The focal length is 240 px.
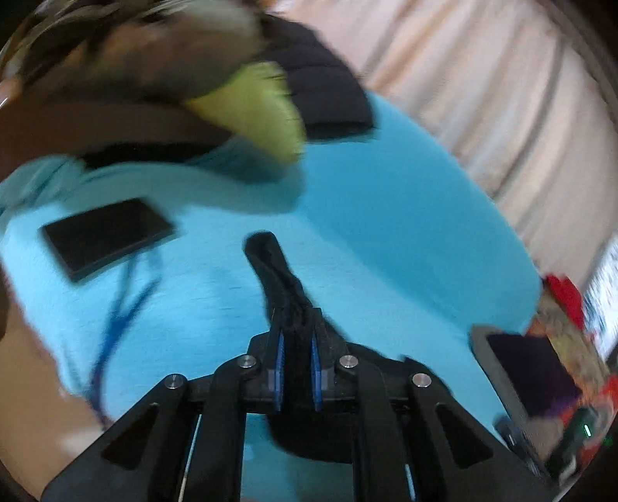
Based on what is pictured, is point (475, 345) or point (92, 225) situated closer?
point (92, 225)

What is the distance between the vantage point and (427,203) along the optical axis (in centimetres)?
66.8

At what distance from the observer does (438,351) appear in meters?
0.490

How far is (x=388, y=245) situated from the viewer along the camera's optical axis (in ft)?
2.256

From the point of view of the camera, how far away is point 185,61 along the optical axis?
0.217 m

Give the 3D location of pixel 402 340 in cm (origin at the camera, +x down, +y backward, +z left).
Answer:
(17.2, -41.9, -18.4)

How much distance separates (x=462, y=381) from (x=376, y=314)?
0.307 metres

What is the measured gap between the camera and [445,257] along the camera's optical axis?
70.0 centimetres

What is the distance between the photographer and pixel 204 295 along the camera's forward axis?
8.29 inches

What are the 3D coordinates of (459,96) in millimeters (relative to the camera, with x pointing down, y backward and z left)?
(-663, -721, -652)

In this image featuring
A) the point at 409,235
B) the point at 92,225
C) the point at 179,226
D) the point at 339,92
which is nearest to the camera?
the point at 92,225

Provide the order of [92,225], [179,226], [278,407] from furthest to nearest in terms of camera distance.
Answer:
[179,226] > [92,225] > [278,407]

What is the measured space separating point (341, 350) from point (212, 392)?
49 millimetres

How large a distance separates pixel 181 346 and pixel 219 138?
54.6 cm

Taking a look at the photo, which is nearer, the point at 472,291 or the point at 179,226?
the point at 179,226

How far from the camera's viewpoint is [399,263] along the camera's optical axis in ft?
2.288

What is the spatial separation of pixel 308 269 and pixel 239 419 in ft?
1.244

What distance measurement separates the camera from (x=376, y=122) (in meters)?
0.622

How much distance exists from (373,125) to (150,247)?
64.6 centimetres

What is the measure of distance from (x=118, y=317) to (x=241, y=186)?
521 mm

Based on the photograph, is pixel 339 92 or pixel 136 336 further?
pixel 339 92

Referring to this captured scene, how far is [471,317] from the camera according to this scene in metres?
0.743

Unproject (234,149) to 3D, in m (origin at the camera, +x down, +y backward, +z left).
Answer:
(-0.283, -0.606, 0.203)
